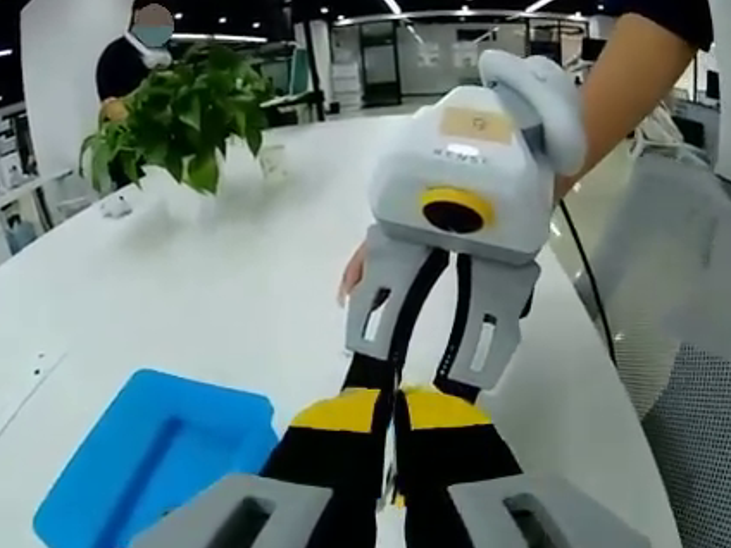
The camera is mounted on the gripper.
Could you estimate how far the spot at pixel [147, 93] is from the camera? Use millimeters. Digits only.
514
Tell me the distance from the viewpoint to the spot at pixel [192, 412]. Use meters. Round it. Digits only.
0.24
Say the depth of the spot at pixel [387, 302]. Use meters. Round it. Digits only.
0.17
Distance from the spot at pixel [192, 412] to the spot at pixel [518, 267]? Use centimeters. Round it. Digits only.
25
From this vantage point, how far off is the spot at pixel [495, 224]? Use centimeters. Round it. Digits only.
13
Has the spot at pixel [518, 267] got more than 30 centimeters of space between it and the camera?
No
